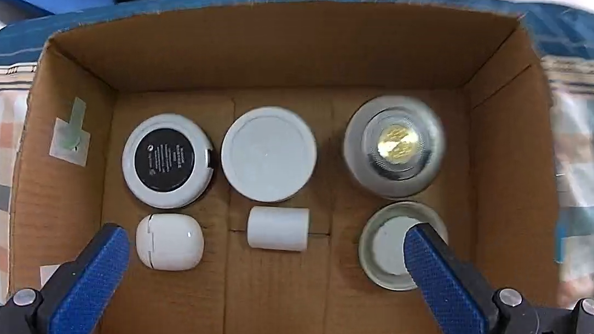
From the camera's view, which side of the small white cylinder at <278, 229> faces away from the tin lid, left or right, so a sideways reach there won't hit the tin lid? Answer: left
Rotate this image 180 degrees: would the black-faced white disc then appear higher than the tin lid? Answer: no
Panning which way, right or left, would bring the black-faced white disc through the centre of the view before it exits? Answer: left
For a grab at the centre of this view, which way should the robot correct to get the black-faced white disc, left or right? Answer: left
